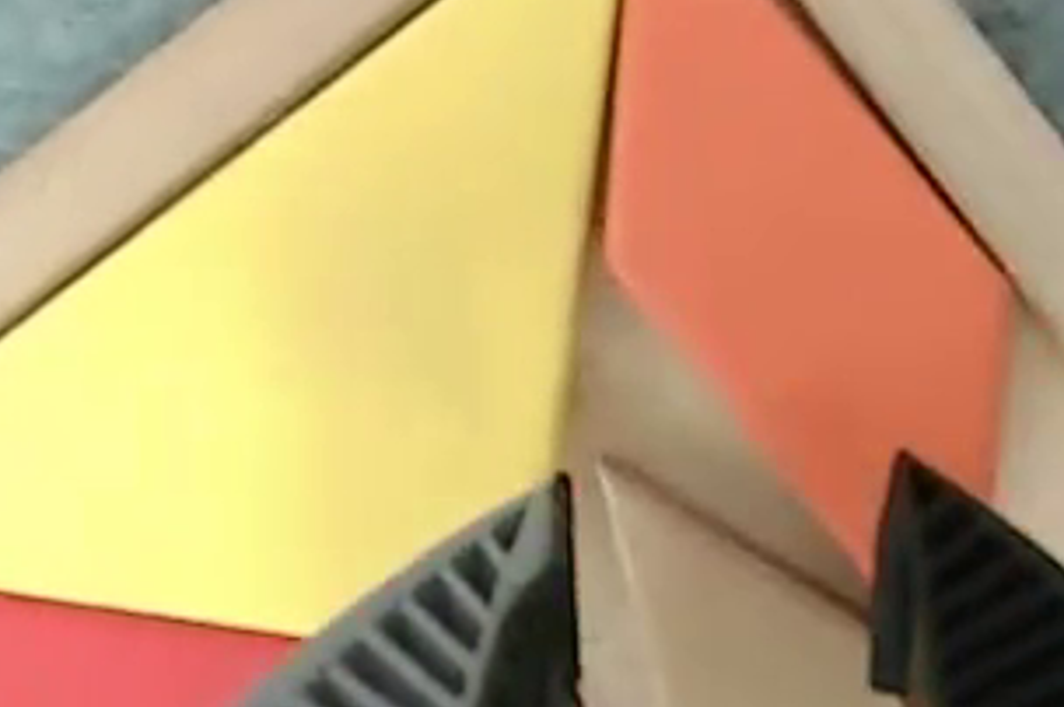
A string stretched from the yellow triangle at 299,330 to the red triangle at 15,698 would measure 3.8cm.
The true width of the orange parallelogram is 2.4cm.
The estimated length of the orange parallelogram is 4.7cm.
